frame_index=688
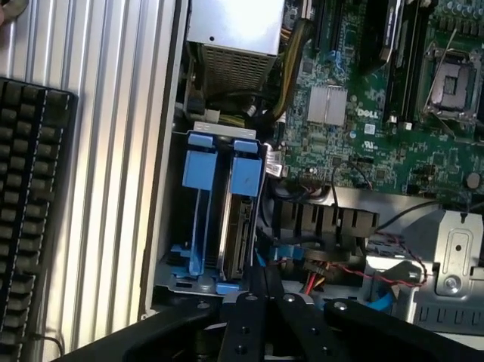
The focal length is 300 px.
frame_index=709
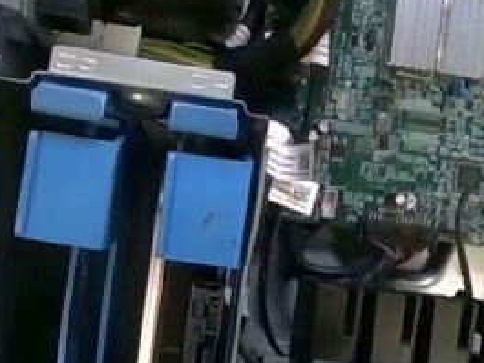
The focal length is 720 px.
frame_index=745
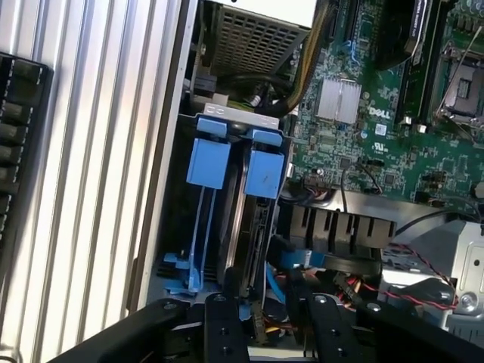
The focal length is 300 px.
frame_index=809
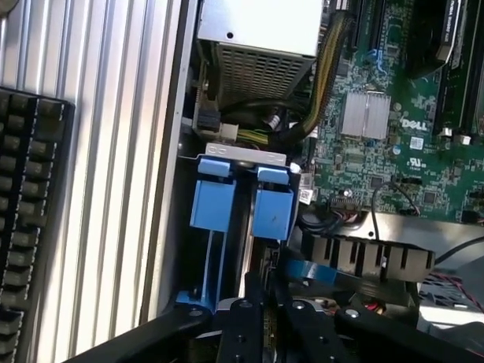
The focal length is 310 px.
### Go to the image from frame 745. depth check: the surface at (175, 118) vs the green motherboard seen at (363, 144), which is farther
the green motherboard seen at (363, 144)

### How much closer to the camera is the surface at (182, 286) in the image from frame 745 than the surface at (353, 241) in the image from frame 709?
4.5 inches

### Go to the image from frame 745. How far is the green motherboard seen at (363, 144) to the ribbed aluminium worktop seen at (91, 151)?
11.6 inches

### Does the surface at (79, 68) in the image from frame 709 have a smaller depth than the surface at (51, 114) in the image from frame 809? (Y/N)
Y

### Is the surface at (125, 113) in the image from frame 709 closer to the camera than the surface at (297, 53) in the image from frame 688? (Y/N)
Y

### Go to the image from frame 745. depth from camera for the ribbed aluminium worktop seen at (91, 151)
12.1 inches

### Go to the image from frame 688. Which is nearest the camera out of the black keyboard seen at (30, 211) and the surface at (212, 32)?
the surface at (212, 32)

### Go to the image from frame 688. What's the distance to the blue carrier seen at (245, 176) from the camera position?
8.5 inches

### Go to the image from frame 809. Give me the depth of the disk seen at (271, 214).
6.8 inches

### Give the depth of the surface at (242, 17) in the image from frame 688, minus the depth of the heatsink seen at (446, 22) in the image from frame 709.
-4.7 inches

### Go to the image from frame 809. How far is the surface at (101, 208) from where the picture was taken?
12.7 inches

